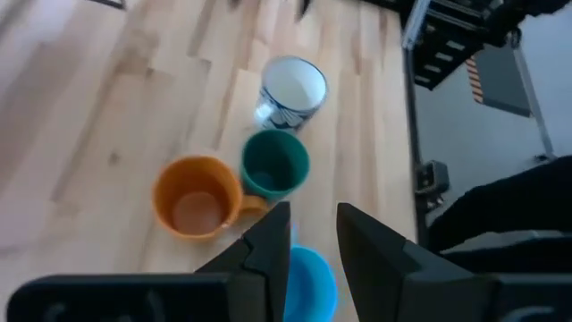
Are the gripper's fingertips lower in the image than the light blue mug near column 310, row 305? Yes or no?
no
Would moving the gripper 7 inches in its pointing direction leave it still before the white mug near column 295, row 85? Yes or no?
yes
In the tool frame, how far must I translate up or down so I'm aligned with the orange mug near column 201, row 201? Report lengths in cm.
down 11.9
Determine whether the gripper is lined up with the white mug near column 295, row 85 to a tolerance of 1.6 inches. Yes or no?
yes
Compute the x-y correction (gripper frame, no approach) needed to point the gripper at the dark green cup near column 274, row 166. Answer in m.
left 0.030, down 0.086
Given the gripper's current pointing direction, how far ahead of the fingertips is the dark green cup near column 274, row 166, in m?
0.279
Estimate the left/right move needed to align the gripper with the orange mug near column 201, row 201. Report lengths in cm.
left 12.4
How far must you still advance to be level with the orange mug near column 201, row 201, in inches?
9.4
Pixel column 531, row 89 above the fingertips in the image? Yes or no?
yes
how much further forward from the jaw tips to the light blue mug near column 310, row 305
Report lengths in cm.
15.5
